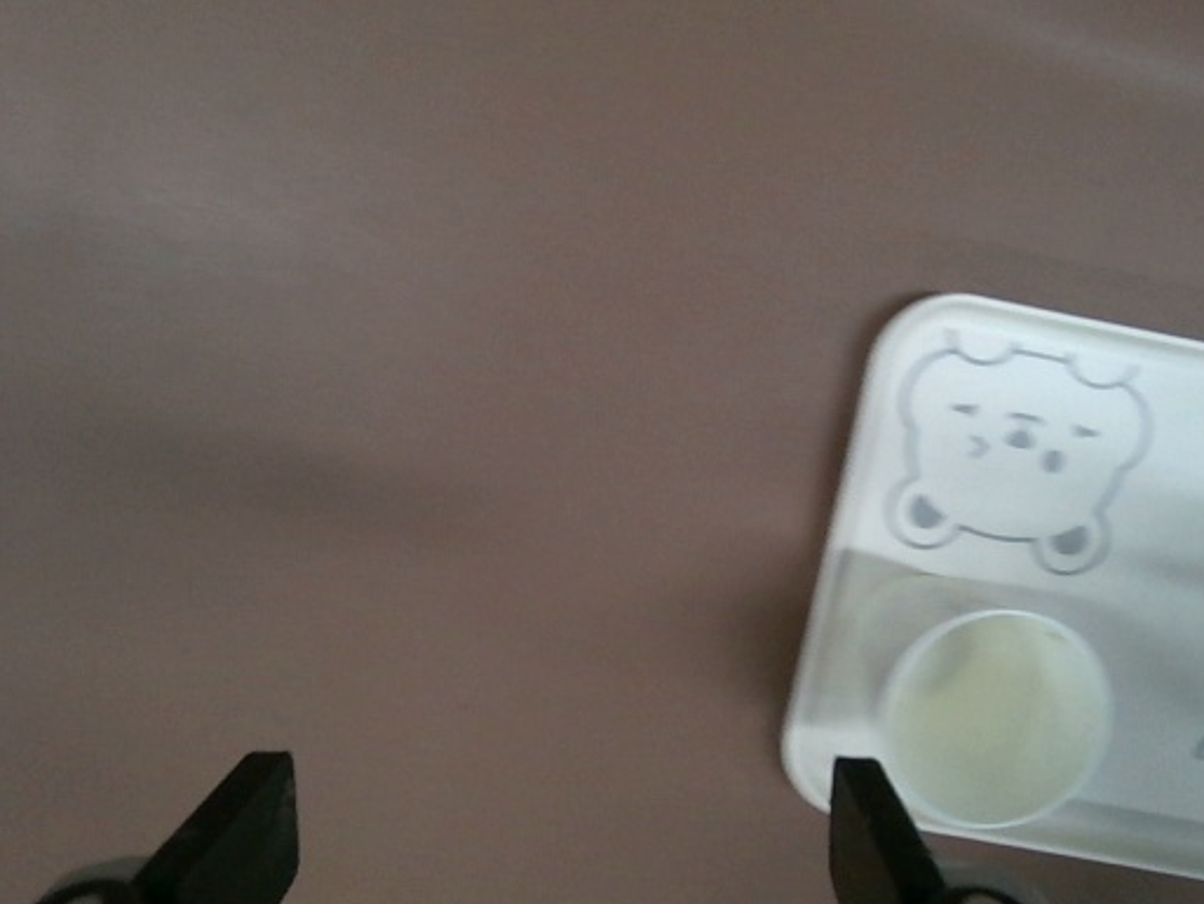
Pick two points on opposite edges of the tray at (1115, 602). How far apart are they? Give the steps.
Actual size ≈ 22.4 cm
Edge pixels: (1065, 854), (1169, 336)
Size in pixels = sqrt((1169 - 1065)^2 + (854 - 336)^2) = 528 px
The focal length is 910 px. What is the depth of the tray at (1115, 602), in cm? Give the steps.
Depth = focal length * actual size / size in pixels = 910 * 22.4 / 528 = 38.6 cm
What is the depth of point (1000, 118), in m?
0.355
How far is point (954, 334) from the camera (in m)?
0.362
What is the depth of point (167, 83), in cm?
35.4
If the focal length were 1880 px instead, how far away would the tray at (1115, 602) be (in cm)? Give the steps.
Depth = focal length * actual size / size in pixels = 1880 * 22.4 / 528 = 79.8 cm
